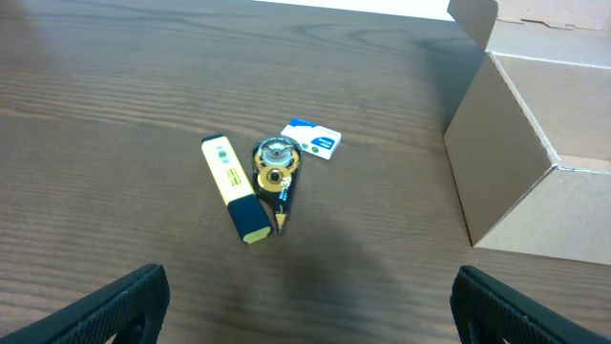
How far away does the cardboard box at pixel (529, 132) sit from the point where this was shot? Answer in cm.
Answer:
Around 20.0 cm.
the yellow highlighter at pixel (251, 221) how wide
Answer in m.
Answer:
0.024 m, roughly.
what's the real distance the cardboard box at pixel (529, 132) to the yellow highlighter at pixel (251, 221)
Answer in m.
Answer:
Looks like 0.200 m.
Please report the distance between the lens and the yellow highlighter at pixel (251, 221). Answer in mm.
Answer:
Maybe 235 mm.
